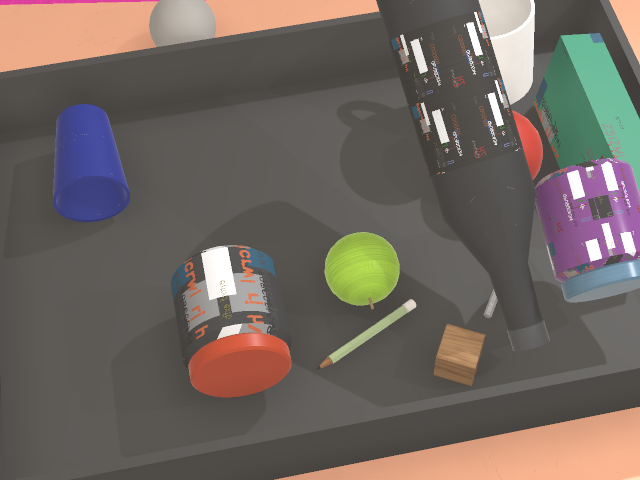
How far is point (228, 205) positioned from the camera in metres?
1.040

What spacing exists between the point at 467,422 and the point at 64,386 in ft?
1.075

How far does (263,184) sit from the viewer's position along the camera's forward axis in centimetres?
105.3

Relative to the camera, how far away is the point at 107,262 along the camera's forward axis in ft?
3.310

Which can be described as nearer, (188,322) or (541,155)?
(188,322)

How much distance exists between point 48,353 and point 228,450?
21.0 cm

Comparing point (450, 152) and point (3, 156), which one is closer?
point (450, 152)

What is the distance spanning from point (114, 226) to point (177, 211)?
57mm

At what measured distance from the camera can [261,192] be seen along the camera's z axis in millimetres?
1048

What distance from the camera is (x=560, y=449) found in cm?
91.0

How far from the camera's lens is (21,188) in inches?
41.52

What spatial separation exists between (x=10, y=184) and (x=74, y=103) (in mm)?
96

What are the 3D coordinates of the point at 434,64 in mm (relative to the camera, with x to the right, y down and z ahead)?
(86, -132, 870)

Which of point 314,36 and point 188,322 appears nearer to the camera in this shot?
point 188,322

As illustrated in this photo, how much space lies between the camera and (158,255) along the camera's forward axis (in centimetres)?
101.2

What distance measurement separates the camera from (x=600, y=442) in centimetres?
91.2

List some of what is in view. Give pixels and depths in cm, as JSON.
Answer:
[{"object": "jar", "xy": [592, 228], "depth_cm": 87.0}, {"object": "bottle", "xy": [470, 146], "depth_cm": 87.0}]

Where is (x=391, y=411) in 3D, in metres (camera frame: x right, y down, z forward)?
(0.052, 0.126, 0.848)
